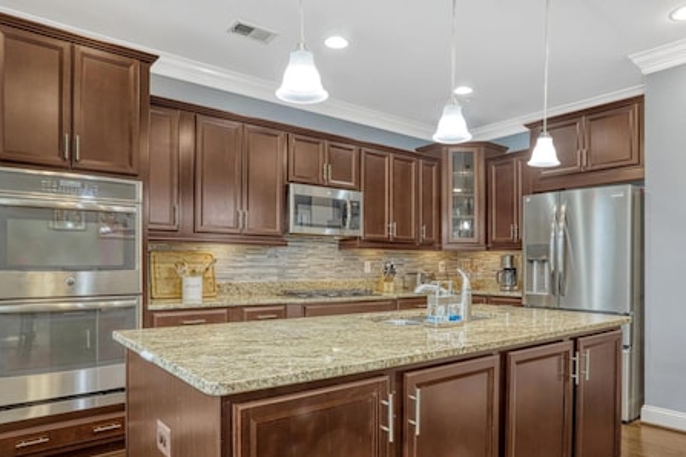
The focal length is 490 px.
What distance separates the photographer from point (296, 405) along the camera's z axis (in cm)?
126

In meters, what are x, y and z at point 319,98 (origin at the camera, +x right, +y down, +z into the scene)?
(-0.09, -0.53, 2.07)

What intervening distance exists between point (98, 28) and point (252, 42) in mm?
995

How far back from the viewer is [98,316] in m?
2.97

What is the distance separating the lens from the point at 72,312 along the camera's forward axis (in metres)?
2.89

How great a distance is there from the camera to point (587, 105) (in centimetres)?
458

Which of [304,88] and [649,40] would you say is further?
[649,40]

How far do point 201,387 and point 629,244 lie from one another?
3.46 metres

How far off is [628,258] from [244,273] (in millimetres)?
3162

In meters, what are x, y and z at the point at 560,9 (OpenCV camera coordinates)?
(1.34, -1.33, 2.98)

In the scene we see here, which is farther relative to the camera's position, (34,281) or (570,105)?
(570,105)

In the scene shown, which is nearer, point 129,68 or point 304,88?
point 304,88

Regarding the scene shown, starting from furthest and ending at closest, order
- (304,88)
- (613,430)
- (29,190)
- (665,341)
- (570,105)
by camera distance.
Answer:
(570,105)
(665,341)
(29,190)
(613,430)
(304,88)

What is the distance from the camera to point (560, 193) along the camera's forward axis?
158 inches

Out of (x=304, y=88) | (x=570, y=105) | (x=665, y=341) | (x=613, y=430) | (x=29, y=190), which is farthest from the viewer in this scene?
(x=570, y=105)

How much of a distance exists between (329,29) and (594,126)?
2.34 m

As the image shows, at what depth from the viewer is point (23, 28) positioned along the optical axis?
113 inches

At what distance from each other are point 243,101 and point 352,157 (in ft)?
3.54

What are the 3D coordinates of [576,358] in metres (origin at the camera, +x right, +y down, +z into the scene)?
(1.09, 0.61, 2.14)

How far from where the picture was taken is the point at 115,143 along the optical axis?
3.10 meters

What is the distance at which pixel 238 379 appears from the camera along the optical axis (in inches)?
45.7

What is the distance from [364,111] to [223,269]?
6.96ft

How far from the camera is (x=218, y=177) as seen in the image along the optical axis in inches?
156
